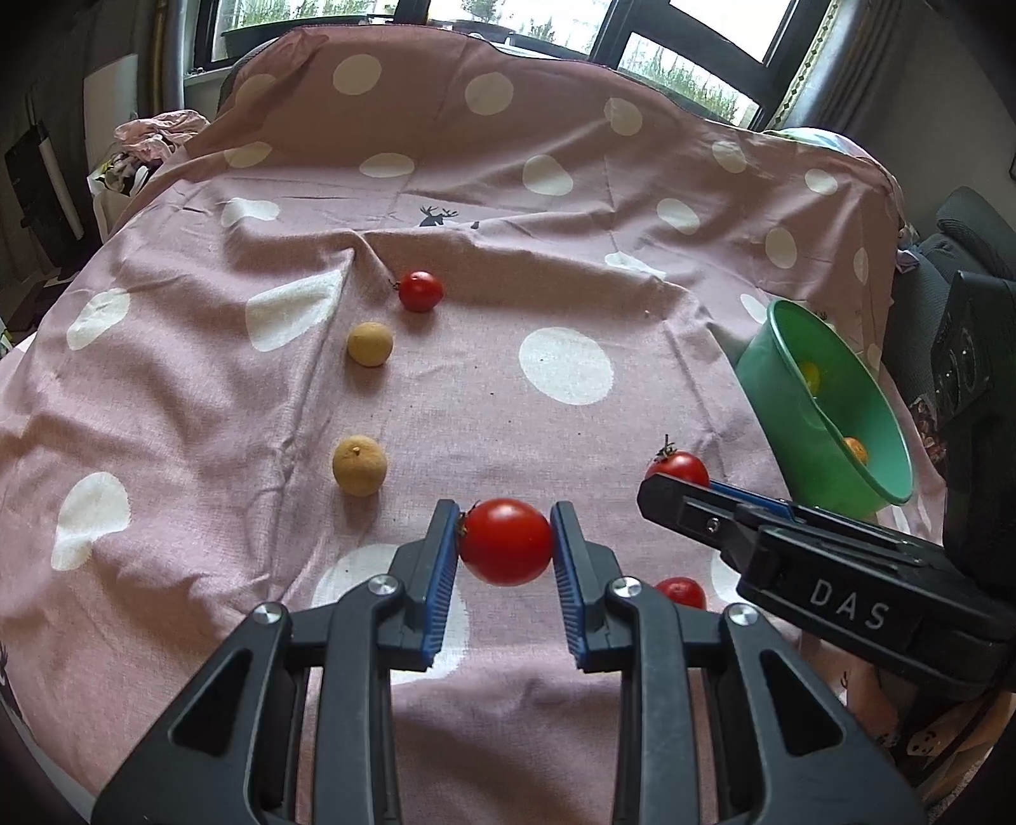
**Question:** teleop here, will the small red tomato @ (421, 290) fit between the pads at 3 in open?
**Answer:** Yep.

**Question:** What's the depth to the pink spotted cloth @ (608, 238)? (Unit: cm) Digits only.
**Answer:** 39.8

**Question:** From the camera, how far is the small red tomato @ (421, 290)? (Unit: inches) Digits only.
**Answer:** 9.6

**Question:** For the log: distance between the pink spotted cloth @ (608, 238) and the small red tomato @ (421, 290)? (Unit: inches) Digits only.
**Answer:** 10.1

